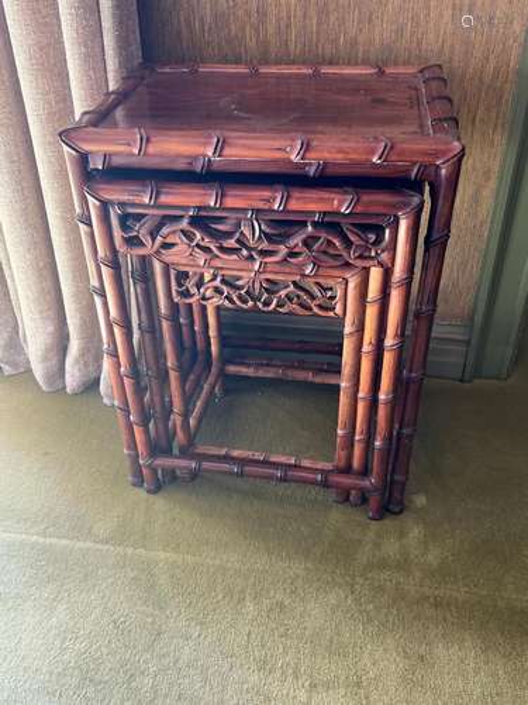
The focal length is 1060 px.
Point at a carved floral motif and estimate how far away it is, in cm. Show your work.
Location: (259, 293)
Opposite edges: (172, 285), (344, 301)
Apparent span = √((344 − 172)² + (301 − 285)²) = 173 px
True span ≈ 25.0 cm
Distance from the camera = focal length × true span ÷ apparent span = 1060 × 25.0 ÷ 173 = 153.2 cm
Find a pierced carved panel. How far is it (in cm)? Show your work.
Location: (255, 241)
Opposite edges: (114, 230), (390, 250)
Apparent span = √((390 − 114)² + (250 − 230)²) = 277 px
True span ≈ 38.1 cm
Distance from the camera = focal length × true span ÷ apparent span = 1060 × 38.1 ÷ 277 = 145.8 cm
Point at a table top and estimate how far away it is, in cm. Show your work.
Location: (275, 116)
Opposite edges: (61, 136), (452, 116)
Apparent span = √((452 − 61)² + (136 − 116)²) = 392 px
True span ≈ 54.9 cm
Distance from the camera = focal length × true span ÷ apparent span = 1060 × 54.9 ÷ 392 = 148.5 cm
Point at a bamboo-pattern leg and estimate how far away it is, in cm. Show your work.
Location: (424, 323)
Opposite edges: (393, 512), (452, 160)
Apparent span = √((452 − 393)² + (512 − 160)²) = 357 px
True span ≈ 50.3 cm
Distance from the camera = focal length × true span ÷ apparent span = 1060 × 50.3 ÷ 357 = 149.4 cm
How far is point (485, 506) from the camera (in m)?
1.724
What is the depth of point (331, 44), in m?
1.728
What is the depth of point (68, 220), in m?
1.805
